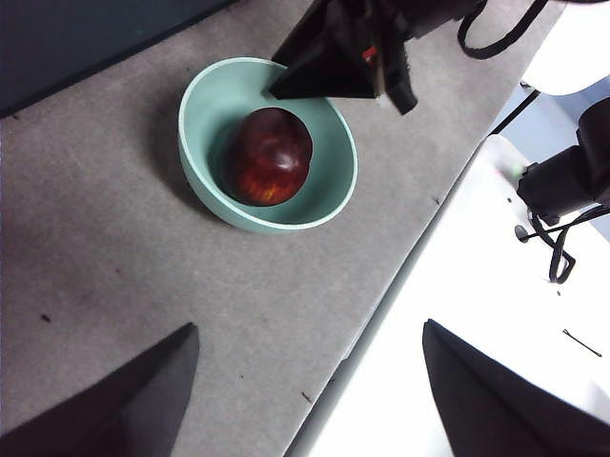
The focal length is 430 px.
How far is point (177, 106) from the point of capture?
1.018 ft

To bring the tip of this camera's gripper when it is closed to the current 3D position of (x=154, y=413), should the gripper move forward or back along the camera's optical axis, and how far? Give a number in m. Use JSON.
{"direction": "back", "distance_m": 0.028}

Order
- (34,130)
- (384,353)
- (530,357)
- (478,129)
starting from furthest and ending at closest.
(478,129)
(530,357)
(384,353)
(34,130)

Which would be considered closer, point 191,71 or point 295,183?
point 295,183

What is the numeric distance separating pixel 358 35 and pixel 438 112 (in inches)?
8.40

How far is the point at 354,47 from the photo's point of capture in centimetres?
26.4

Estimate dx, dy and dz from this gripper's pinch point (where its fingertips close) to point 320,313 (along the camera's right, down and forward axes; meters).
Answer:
(0.005, 0.031, 0.184)

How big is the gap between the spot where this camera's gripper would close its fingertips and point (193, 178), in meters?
0.16

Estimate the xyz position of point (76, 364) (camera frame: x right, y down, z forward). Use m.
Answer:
(-0.124, 0.071, 0.229)

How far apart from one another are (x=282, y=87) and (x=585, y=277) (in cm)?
38.8

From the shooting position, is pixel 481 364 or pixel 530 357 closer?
pixel 481 364

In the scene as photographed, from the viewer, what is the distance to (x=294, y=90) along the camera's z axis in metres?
0.30

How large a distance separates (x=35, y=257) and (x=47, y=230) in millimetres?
16

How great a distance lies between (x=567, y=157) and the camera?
0.43 metres

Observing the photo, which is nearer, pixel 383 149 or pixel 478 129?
pixel 383 149

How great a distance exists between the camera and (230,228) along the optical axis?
0.975ft

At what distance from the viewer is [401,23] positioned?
10.39 inches

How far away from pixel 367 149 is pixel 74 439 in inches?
13.54

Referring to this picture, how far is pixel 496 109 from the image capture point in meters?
0.51

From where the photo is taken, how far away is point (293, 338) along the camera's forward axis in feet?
0.95

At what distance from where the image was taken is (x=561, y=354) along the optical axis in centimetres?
40.8

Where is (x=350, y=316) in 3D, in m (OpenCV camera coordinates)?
(0.028, 0.064, 0.318)

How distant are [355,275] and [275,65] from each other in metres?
0.16

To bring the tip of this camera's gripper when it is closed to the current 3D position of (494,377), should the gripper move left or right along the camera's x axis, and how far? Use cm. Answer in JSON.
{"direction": "right", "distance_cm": 3.6}

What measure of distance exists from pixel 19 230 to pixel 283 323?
163mm

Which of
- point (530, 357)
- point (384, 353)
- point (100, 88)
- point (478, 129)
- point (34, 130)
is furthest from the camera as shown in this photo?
point (478, 129)

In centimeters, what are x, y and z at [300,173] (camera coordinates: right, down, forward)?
(-0.7, -3.6, 27.7)
